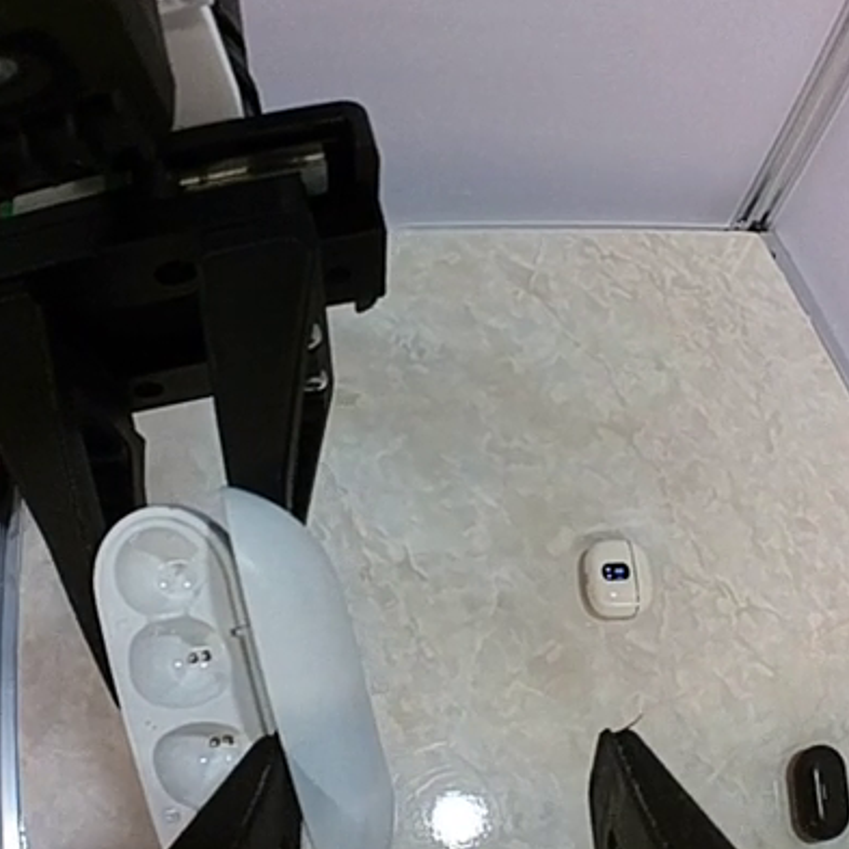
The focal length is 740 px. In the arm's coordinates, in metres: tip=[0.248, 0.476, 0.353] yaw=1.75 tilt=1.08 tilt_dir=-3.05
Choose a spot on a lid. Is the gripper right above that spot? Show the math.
Lid: at (316, 685)
Going straight down, the gripper lands at: (358, 842)
Gap right in the picture: about -0.018 m
Gap up in the picture: about 0.009 m
Picture right, in the arm's axes = (cos(yaw), sin(yaw)) = (cos(1.75), sin(1.75)) = (-0.178, 0.984)
Picture up, in the arm's axes = (-sin(yaw), cos(yaw)) = (-0.984, -0.178)
Move = gap right * picture right + gap up * picture up = -0.018 * (-0.178, 0.984) + 0.009 * (-0.984, -0.178) = (-0.006, -0.019) m
New position = tip + move = (0.248, 0.476) + (-0.006, -0.019) = (0.242, 0.457) m
Distance to move = sqrt((-0.006)^2 + (-0.019)^2) = 0.01992 m
Lined up (within 0.02 m)? 0.01992 < 0.02, so yes
